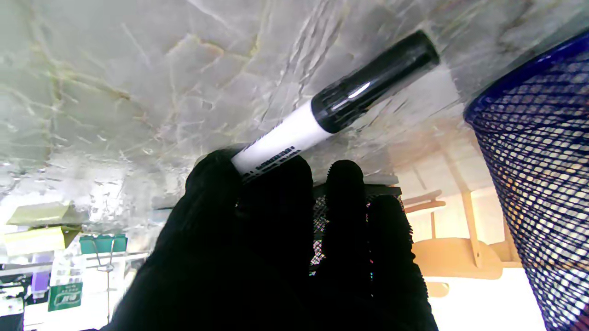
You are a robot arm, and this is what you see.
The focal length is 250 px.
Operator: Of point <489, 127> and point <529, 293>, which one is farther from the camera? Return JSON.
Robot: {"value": "point <529, 293>"}
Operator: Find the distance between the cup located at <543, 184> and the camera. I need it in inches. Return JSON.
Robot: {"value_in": 3.3}
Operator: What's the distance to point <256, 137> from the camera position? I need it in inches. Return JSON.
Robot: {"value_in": 3.9}
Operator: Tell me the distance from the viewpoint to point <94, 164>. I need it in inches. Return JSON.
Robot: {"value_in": 4.5}
